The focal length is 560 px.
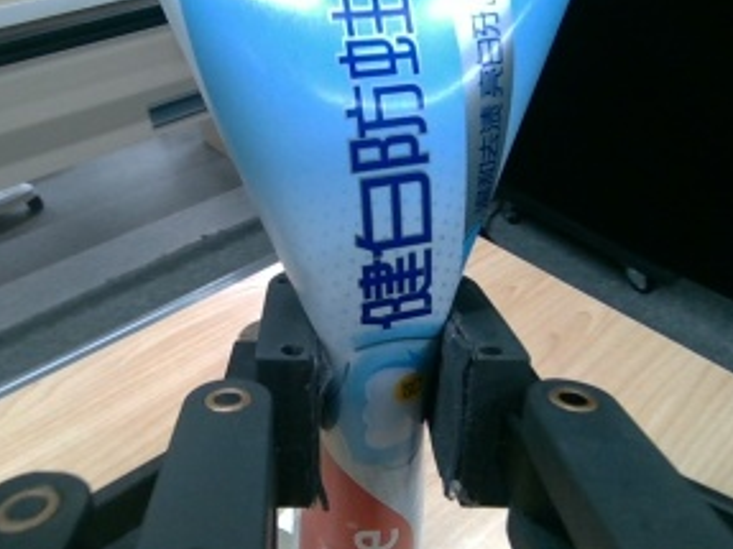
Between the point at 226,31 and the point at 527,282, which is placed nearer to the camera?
the point at 226,31

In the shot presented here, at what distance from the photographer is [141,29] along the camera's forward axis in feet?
4.168

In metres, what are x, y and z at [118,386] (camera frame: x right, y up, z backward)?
(-0.206, -0.093, -0.440)

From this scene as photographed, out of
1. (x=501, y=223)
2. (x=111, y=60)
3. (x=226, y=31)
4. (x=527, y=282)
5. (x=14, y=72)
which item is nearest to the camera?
(x=226, y=31)

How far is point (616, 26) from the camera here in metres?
1.210

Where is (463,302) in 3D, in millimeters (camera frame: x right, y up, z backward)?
(15, -5, -91)

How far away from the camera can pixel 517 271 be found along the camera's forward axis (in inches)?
21.48

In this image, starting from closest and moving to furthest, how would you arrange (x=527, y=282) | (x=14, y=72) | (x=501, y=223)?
1. (x=527, y=282)
2. (x=14, y=72)
3. (x=501, y=223)

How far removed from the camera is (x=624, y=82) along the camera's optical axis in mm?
1261

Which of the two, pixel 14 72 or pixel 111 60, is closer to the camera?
pixel 14 72

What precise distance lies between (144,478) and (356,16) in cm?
6.3

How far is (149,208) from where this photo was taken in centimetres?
187.9

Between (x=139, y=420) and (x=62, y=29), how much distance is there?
0.997 meters

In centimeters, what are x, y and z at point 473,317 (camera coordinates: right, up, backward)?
(1.6, -0.7, -8.7)

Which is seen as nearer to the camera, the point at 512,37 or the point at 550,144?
the point at 512,37

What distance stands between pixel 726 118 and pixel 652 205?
0.261m

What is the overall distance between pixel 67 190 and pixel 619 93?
184.2 cm

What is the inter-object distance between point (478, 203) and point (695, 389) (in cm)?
42.8

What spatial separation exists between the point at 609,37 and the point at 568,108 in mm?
199

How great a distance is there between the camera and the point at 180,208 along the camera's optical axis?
1873 mm

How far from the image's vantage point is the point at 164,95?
4.963ft

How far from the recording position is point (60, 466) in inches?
15.00

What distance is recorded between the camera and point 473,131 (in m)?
0.075
